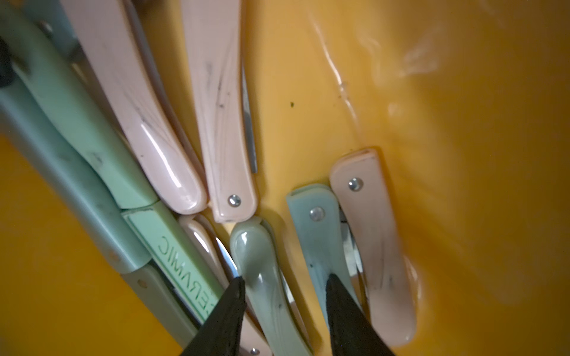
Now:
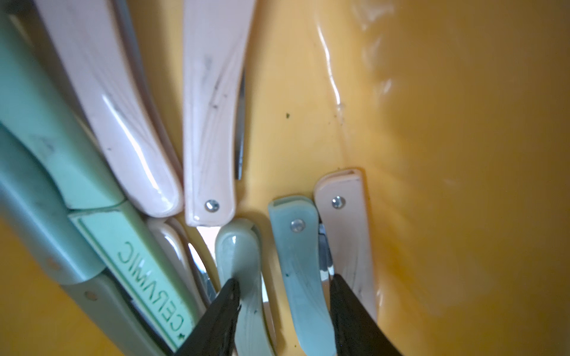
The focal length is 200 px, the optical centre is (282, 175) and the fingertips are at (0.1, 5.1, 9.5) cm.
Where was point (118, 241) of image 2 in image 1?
[156, 236]
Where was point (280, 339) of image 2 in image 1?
[313, 332]
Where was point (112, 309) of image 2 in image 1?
[158, 295]
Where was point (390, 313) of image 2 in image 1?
[433, 306]
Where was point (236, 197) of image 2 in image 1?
[255, 190]
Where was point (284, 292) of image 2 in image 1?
[310, 284]
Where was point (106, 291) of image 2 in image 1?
[153, 279]
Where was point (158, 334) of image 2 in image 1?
[197, 320]
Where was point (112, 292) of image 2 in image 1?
[158, 280]
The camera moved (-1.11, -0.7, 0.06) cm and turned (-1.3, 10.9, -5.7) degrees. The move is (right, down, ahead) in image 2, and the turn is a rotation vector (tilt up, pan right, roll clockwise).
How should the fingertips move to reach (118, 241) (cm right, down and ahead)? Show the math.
Same point in image 1: (156, 236)
Lens distortion: small
With the camera's turn undone = (156, 236) rotated by (1.3, -10.9, 5.7) degrees = (89, 224)
Shift in x = 89 - 118 = -29 px
Pixels from centre = 89 - 282 = -193 px
Depth = (focal length * move right - pixels from centre * move ahead) / shift = (200 * (-1.11) - (-193) * 0.06) / (-29) = (-222 - (-11.58)) / (-29) = -210.42 / (-29) = 7.3 cm
Right of the camera = (x - centre x) * depth / focal length = (118 - 282) * 7.3 / 200 = -6.0 cm
Down from the camera = (y - centre y) * depth / focal length = (241 - 175) * 7.3 / 200 = 2.4 cm
From the fingertips = (right, down, depth) - fingertips = (-6.0, 2.4, 7.3) - (0.1, 5.1, 9.5) = (-6.1, -2.7, -2.2) cm
Between the fingers? no
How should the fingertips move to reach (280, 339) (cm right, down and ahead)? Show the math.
Same point in image 1: (313, 332)
Lens distortion: small, but non-square pixels can throw off triangulation
Depth: about 12.1 cm
Right of the camera: about -0.1 cm
Down from the camera: about 9.3 cm
From the fingertips = (right, down, depth) - fingertips = (-0.1, 9.3, 12.1) - (0.1, 5.1, 9.5) = (-0.2, 4.2, 2.6) cm
Between the fingers? no
